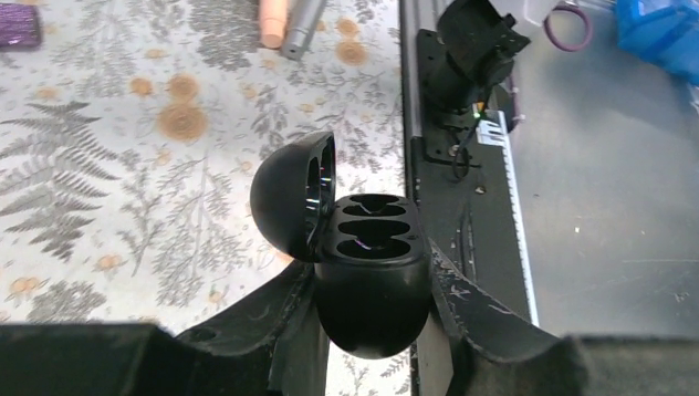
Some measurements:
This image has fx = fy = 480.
[request] Which is farther away in this picture, pixel (49, 232) or pixel (470, 115)?
[reply] Pixel (470, 115) sits farther back.
[request] Give me the depth of pixel (501, 214). (in m) No need to be exact.
[reply] It's about 0.53 metres away.
[request] When you look at this picture and think about how far things are from the camera, which would you say is nearer, pixel (366, 233) or pixel (632, 215)?
[reply] I'd say pixel (366, 233).
[request] Looking at this photo, what's the depth of pixel (21, 294)? (in m) No need to be exact.
[reply] About 0.38 metres.
